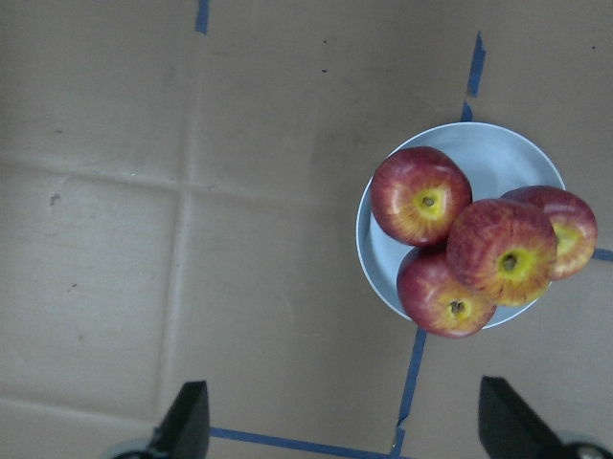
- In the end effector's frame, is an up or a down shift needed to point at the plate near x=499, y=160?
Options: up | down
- up
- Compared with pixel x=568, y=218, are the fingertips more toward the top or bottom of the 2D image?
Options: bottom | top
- bottom
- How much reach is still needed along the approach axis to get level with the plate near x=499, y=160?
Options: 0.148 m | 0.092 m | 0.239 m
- 0.239 m
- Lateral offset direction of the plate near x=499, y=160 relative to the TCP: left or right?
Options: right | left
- right
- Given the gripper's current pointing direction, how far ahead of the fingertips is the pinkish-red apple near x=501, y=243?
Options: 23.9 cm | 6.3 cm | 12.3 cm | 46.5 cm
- 12.3 cm
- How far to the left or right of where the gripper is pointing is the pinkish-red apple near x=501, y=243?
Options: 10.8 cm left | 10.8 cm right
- 10.8 cm right
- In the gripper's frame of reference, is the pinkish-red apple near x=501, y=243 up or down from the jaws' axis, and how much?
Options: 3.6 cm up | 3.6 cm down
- 3.6 cm up
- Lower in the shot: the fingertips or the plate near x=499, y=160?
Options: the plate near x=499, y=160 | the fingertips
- the fingertips
